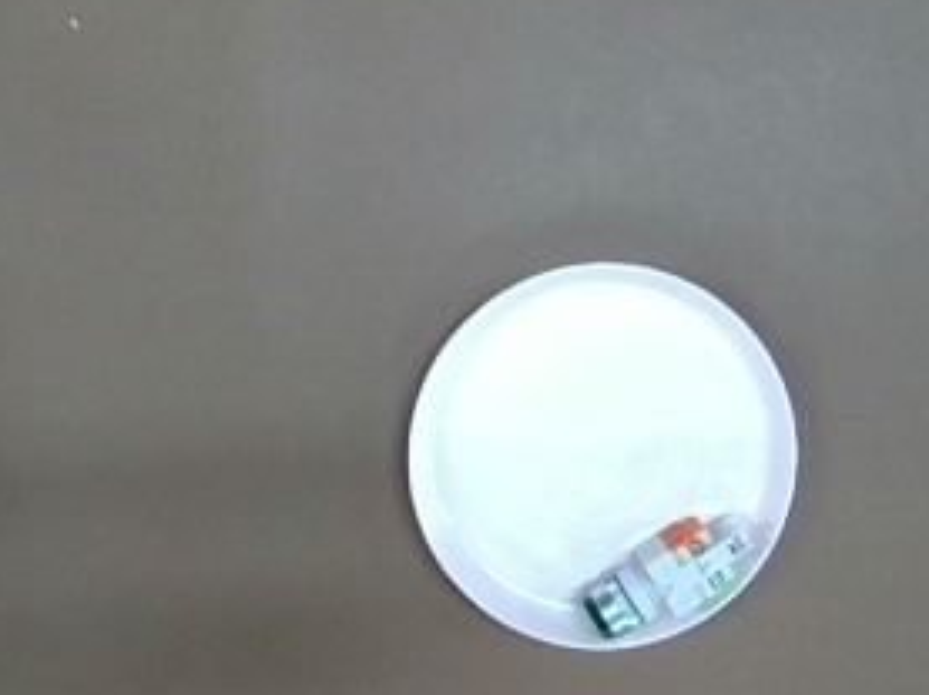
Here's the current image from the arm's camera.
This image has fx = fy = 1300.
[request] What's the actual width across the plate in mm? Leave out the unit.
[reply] 184
